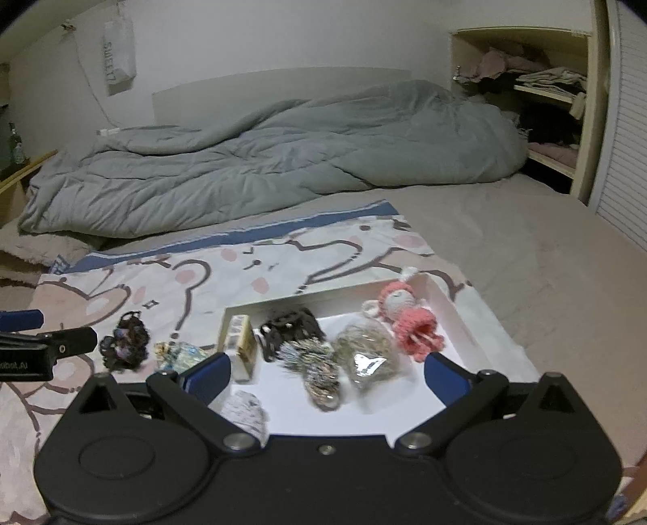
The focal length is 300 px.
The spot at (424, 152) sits 0.87 meters from the camera.
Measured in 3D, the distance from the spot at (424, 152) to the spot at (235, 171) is 0.59 meters.
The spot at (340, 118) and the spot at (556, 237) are 0.80 meters apart.
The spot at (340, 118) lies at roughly 0.97 meters from the camera.
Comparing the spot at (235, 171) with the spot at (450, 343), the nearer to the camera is the spot at (450, 343).
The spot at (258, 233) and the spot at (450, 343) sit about 0.49 meters from each other.
